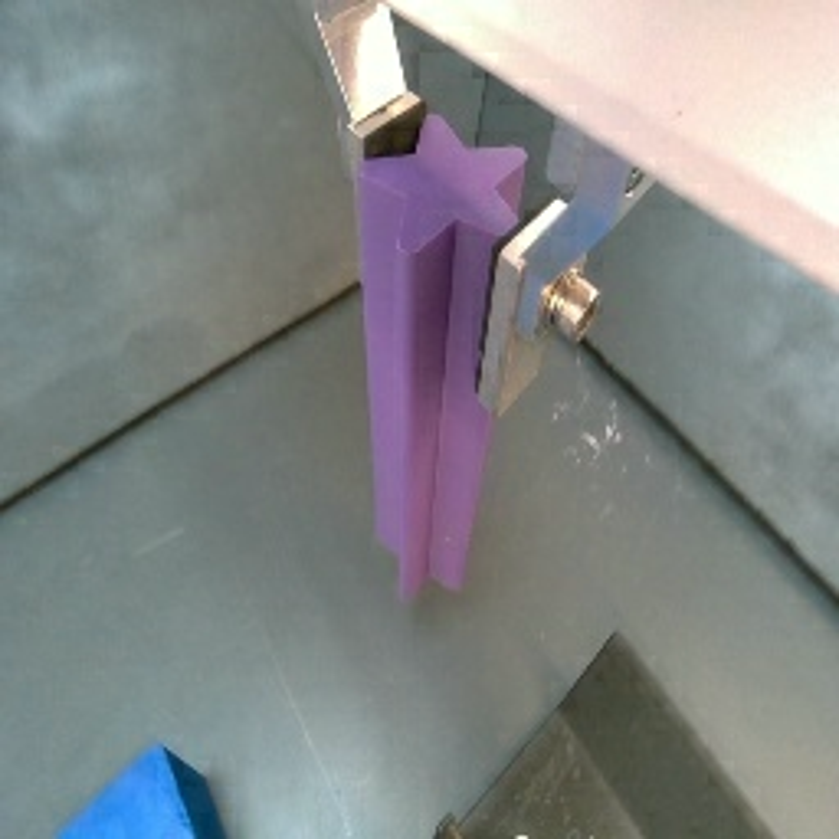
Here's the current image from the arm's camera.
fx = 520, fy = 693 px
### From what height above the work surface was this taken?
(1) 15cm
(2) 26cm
2

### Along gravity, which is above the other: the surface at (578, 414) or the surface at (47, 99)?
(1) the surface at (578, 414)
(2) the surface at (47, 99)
2

